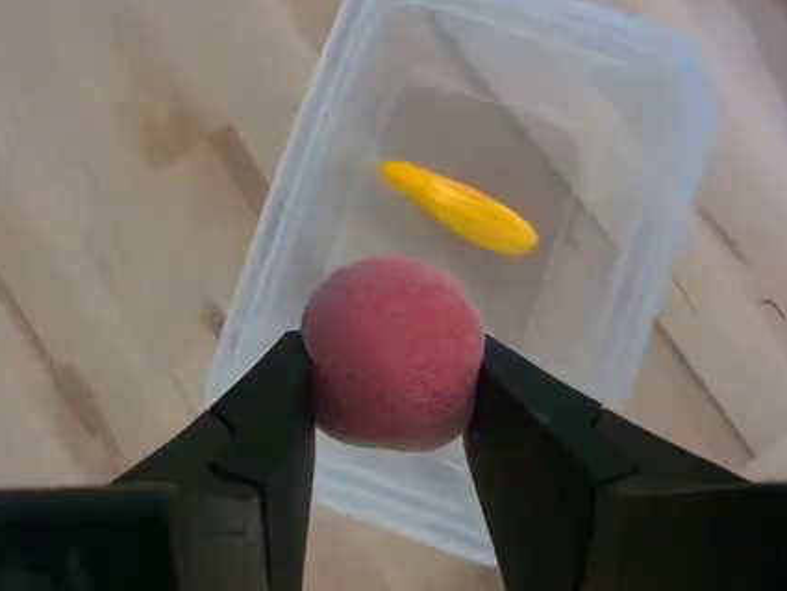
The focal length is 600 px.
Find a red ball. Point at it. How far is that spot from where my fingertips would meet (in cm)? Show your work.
Where the fingertips would meet: at (401, 355), depth: about 10.9 cm
Red ball: at (393, 334), depth: about 8.8 cm
Forward = object depth - fingertip depth = 8.8 - 10.9 = -2.1 cm
Right of the fingertips: about -0.3 cm
Down from the fingertips: about -0.7 cm
Straight-line distance = sqrt(forward^2 + right^2 + down^2) = sqrt((-2.1)^2 + (-0.3)^2 + (-0.7)^2) = 2.2 cm
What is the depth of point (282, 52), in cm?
24.6
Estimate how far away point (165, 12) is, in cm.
25.0
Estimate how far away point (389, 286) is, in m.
0.093
